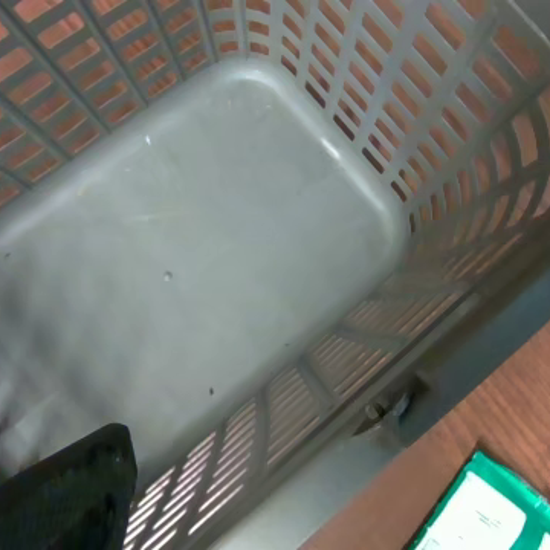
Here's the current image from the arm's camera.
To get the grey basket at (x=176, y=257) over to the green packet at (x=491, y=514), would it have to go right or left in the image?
Right
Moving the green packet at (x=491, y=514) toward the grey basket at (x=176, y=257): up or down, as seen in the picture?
Up
